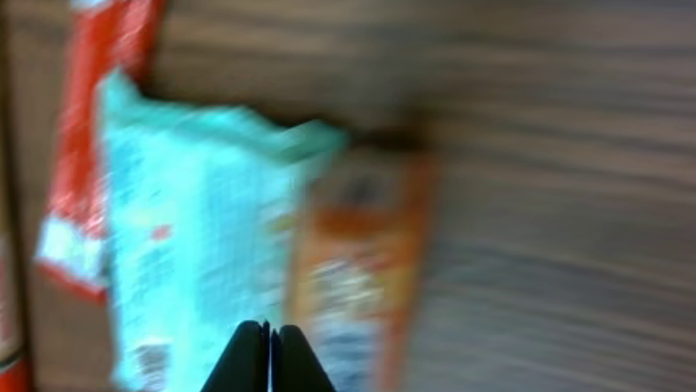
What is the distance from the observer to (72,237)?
0.194 meters

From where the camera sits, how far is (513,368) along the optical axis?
177 millimetres

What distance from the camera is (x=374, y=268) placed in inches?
4.64

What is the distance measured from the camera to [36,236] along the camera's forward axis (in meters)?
0.209

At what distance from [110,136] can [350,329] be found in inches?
3.68

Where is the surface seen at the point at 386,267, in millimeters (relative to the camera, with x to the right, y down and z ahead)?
(8, 15, 118)

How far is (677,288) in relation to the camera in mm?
157

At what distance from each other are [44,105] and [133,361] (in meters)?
0.101

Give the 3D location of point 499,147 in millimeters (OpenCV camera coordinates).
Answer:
(42, -14, 155)

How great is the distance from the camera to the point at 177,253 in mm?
167

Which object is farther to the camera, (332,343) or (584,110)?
(584,110)

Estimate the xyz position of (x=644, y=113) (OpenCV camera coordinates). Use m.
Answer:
(0.074, -0.021, 0.144)

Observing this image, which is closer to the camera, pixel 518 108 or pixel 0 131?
pixel 518 108

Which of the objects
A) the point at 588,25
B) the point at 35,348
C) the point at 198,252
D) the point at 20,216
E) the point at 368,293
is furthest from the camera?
the point at 35,348

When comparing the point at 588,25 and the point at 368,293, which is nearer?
the point at 368,293

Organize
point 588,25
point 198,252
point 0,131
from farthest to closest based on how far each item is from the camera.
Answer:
point 0,131
point 198,252
point 588,25

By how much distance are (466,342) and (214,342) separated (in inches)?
3.17

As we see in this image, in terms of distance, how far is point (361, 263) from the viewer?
0.386 ft

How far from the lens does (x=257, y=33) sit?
159mm

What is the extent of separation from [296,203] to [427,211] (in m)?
0.044

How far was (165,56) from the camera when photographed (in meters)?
0.168

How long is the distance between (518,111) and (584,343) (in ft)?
0.236
